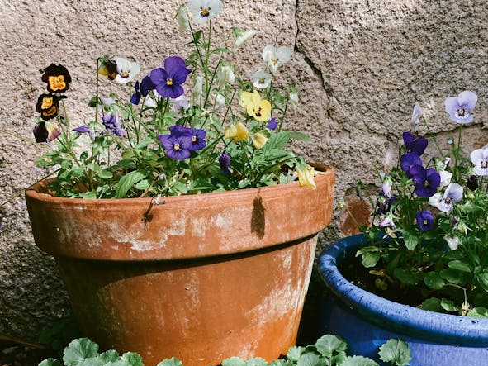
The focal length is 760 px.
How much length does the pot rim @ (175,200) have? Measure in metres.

0.252 metres

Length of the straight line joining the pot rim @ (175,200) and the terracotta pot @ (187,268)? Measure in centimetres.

5.9 centimetres

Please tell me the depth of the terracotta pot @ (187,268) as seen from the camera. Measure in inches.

24.5 inches

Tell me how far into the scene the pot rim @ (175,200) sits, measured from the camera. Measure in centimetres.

60.3 centimetres

